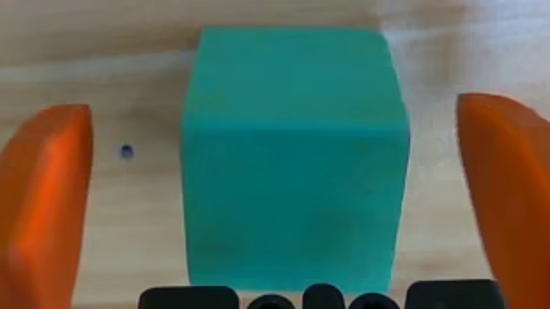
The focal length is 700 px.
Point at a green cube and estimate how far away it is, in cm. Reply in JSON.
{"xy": [296, 135], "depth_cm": 12.1}
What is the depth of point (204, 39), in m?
0.149
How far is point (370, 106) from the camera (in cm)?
12.5
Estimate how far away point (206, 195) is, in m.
0.127
